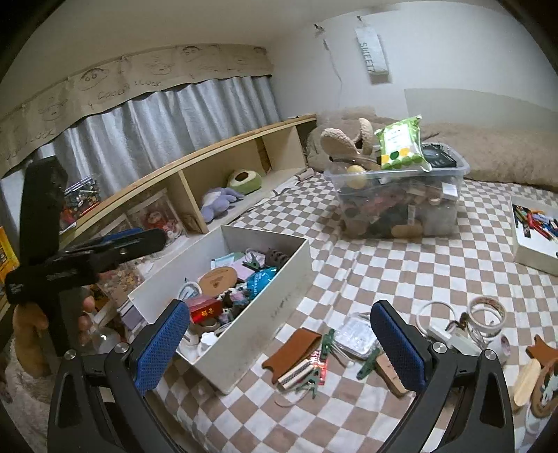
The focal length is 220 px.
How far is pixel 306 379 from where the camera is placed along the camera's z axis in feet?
0.885

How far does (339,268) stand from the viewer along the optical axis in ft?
1.627

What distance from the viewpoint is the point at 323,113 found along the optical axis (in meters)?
1.129

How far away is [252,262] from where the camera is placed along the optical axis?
470 mm

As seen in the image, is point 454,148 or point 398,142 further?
point 454,148

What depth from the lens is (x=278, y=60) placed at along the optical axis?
1.110 meters

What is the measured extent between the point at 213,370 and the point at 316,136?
1.141m

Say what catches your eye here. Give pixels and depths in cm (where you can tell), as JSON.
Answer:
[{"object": "wooden tag", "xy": [390, 375], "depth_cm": 23.1}, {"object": "clear packet", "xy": [354, 334]}, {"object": "brown leather case", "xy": [291, 352], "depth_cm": 31.3}, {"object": "white box", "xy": [264, 324], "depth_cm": 33.4}]

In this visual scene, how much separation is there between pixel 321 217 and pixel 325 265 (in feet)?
0.784

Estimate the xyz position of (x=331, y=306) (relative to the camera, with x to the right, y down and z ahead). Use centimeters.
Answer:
(9.7, 12.7, 39.2)

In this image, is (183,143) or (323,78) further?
(323,78)

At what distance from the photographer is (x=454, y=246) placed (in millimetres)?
409

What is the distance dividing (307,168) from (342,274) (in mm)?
806

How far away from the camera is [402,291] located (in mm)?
373

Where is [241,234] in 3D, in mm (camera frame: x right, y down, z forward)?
(-98, -13, 531)

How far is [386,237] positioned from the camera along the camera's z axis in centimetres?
54.1

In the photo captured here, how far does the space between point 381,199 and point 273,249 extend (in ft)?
0.951

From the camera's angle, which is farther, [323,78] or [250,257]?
[323,78]
